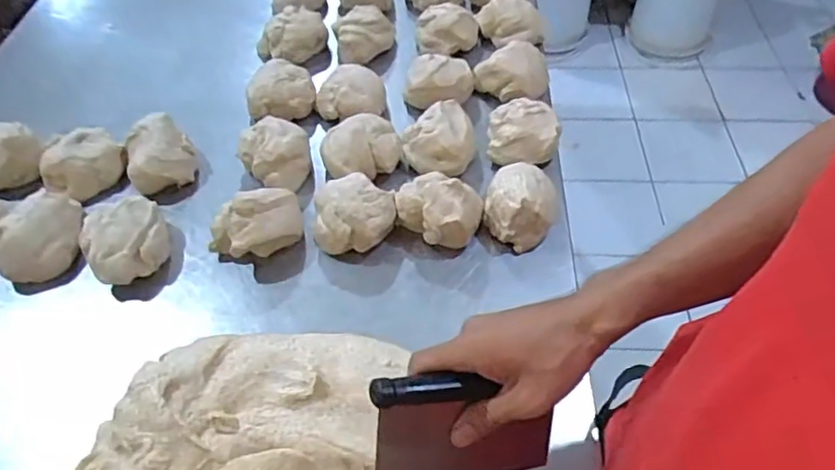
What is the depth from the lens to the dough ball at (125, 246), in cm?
70.4
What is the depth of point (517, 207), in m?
0.70
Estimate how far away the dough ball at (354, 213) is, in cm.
72.2
